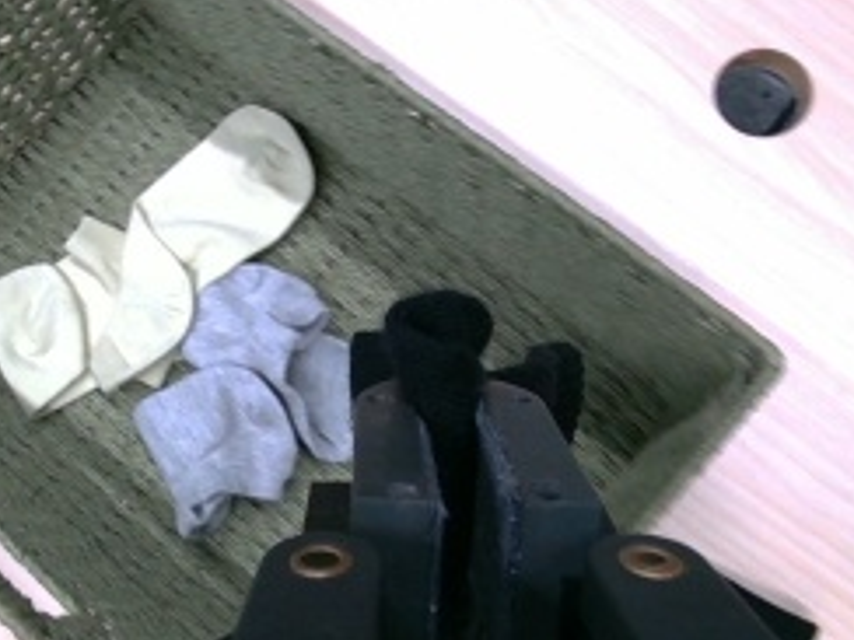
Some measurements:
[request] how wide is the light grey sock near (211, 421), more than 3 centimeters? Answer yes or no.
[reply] yes
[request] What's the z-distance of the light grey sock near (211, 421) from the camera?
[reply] ~37.9 centimeters
